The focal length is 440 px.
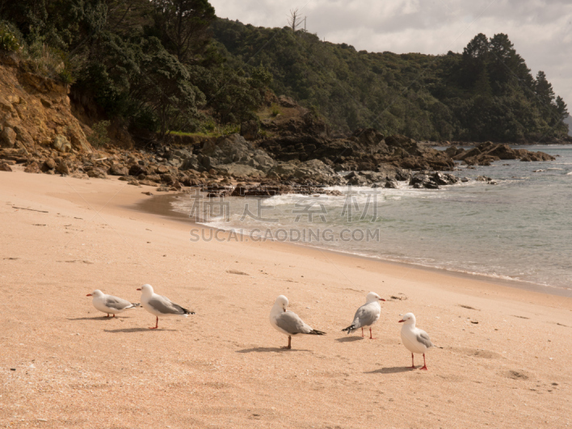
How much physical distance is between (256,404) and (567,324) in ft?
16.5

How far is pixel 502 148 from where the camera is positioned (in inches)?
2420

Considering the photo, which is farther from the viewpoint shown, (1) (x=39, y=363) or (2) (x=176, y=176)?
(2) (x=176, y=176)

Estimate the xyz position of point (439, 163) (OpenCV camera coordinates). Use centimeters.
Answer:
(1522, -504, 4406)

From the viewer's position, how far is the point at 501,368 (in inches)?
160

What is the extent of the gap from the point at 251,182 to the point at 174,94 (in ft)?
41.2

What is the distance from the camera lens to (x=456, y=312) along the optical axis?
19.3ft

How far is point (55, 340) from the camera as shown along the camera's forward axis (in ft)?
11.5

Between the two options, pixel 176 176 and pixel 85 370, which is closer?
pixel 85 370

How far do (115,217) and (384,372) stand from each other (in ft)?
30.2

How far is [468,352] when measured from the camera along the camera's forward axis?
440 cm

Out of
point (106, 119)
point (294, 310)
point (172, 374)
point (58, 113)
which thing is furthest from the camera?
point (106, 119)

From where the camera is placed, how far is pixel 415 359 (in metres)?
4.12

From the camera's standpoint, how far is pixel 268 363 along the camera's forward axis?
11.9 feet

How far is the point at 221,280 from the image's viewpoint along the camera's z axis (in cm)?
614

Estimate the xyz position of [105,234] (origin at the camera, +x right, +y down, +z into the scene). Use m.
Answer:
(-3.24, 0.36, 7.97)

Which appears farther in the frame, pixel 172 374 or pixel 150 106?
pixel 150 106

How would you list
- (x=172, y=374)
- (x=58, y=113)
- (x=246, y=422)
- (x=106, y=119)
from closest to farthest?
1. (x=246, y=422)
2. (x=172, y=374)
3. (x=58, y=113)
4. (x=106, y=119)

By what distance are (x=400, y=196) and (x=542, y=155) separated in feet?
149

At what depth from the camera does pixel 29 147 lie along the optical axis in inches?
796

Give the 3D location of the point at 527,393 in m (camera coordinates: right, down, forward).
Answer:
(1.94, 1.43, 3.57)

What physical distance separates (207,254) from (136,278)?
7.70 ft

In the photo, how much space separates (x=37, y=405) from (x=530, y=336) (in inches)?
195
